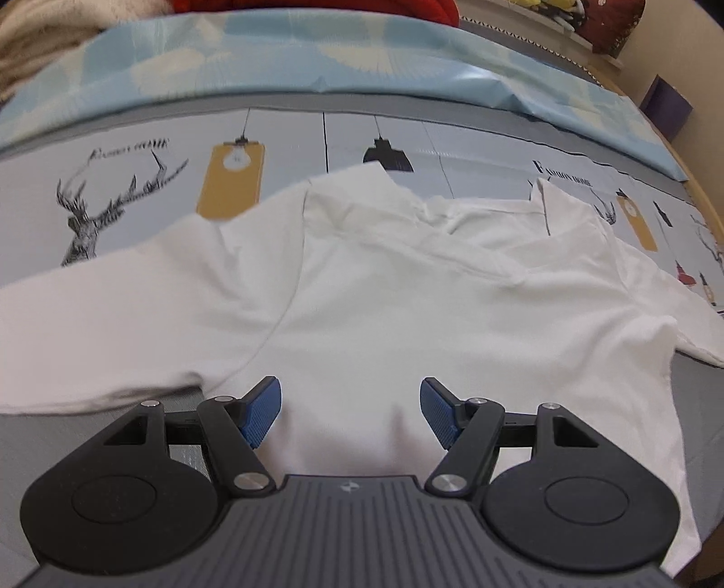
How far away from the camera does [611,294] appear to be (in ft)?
1.017

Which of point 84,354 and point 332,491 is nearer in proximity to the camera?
point 332,491

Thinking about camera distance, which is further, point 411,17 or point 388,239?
point 411,17

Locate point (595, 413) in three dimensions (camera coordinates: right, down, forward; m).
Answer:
(0.219, 0.100, 0.235)

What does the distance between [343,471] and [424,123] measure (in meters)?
0.416

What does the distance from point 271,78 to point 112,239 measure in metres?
0.311

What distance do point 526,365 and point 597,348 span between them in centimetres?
10.2

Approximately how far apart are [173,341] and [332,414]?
0.127 meters

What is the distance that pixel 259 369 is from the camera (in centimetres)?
22.4

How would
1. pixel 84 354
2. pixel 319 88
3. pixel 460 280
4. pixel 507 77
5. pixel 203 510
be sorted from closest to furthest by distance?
pixel 203 510 → pixel 84 354 → pixel 460 280 → pixel 319 88 → pixel 507 77

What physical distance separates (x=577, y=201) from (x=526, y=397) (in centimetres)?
30.6

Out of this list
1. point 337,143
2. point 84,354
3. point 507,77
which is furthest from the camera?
point 507,77

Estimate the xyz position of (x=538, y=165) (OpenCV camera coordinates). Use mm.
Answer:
(265, -197, 403)

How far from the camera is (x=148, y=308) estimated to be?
9.08 inches

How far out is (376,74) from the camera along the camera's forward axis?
421mm

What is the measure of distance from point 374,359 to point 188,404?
0.136 meters

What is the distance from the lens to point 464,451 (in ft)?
0.235

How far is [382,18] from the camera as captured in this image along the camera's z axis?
0.448m

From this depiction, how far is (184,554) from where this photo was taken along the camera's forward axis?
3.7 centimetres

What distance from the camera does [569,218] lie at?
35.6 cm

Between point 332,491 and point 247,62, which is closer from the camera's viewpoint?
point 332,491

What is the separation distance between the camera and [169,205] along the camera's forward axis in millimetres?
279

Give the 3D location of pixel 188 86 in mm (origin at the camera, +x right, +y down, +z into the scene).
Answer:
(-235, -307, 363)
